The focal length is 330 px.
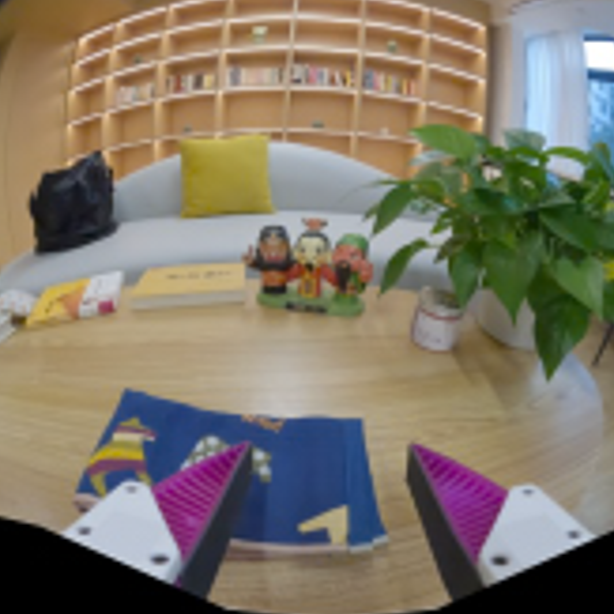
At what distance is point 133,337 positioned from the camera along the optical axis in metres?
0.449

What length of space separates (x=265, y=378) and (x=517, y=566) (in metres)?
0.354

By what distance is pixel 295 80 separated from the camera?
2338 millimetres

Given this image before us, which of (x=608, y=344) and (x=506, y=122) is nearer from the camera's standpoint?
(x=608, y=344)

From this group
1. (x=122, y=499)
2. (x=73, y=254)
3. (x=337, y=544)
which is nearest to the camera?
(x=122, y=499)

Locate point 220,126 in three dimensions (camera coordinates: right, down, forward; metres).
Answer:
(-0.755, -1.530, 2.418)

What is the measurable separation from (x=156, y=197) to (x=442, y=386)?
1419 millimetres

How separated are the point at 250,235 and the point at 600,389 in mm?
1617

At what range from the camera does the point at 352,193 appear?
1483mm

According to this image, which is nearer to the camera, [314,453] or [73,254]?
[314,453]

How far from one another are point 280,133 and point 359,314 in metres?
2.509

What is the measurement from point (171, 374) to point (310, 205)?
1236 mm

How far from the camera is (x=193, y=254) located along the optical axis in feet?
3.074

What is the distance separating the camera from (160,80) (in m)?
2.079

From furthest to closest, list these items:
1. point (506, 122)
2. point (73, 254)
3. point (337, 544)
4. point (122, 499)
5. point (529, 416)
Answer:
point (506, 122)
point (73, 254)
point (529, 416)
point (337, 544)
point (122, 499)

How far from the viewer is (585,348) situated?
1.283 metres

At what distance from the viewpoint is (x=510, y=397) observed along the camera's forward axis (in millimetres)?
356

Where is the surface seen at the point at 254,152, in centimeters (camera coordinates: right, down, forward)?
(-24.0, -67.8, 132.6)

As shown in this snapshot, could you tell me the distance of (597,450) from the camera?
253mm

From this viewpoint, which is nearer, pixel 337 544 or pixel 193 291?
pixel 337 544

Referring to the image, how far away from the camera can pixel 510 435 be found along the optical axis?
301 millimetres

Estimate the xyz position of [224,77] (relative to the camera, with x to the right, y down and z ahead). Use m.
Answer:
(-0.738, -1.944, 2.209)

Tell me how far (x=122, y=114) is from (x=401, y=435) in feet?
11.052
